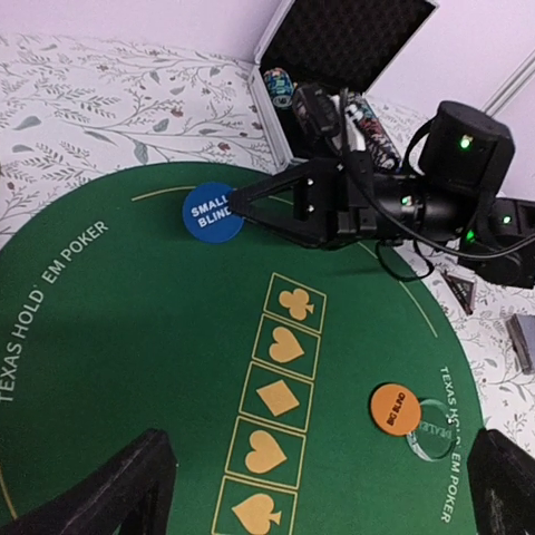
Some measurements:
If you rotated the image a full 360 degrees, which side of the blue disc seen at (208, 220) would the orange disc seen at (395, 406) be on, left or right? Right.
If the camera swivels sideways, in which direction, left or right, does the orange disc seen at (395, 406) get centred before it is lost? Right.
